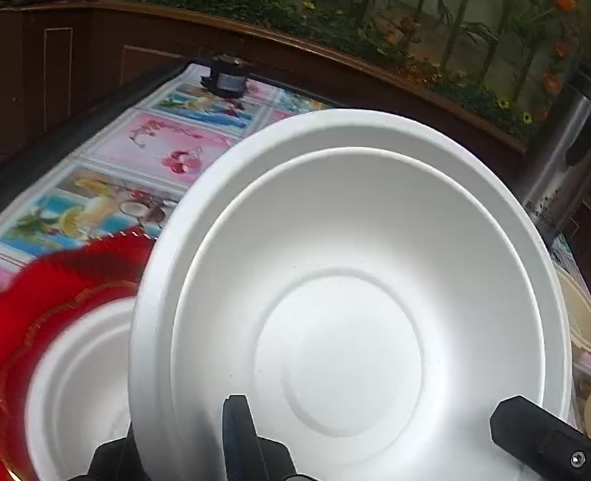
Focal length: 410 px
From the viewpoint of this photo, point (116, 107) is 471 millimetres away.
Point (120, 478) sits 71 millimetres from the camera.
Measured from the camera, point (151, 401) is 82 millimetres away.
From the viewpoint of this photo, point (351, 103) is 1342 millimetres away.
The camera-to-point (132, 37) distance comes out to 1244 millimetres.
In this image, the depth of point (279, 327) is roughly 144 millimetres.
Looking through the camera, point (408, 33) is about 1263 millimetres away.
